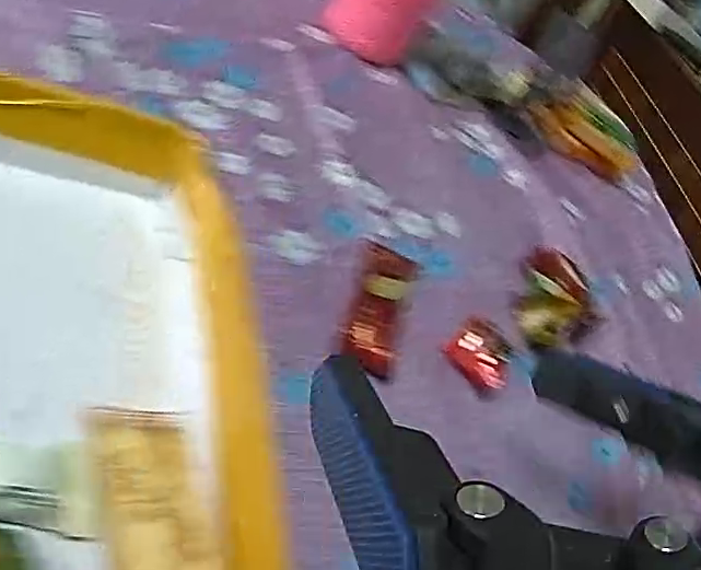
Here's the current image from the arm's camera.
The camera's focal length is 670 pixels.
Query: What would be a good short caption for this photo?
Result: Gripper reaching toward shiny red wrappers
Query: Guess how far the tan cracker pack near column 155, row 505 is from the lens. Roughly is fine. Answer in a sentence.
Result: The range from the camera to the tan cracker pack near column 155, row 505 is 8 in.
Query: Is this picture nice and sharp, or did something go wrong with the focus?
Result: It's quite blurry, as if the camera or scene was moving when it was taken.
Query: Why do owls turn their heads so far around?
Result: Their eyes are fixed in their sockets, so they turn their heads to look around.
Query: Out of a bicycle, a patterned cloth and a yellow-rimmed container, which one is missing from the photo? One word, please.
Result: Bicycle
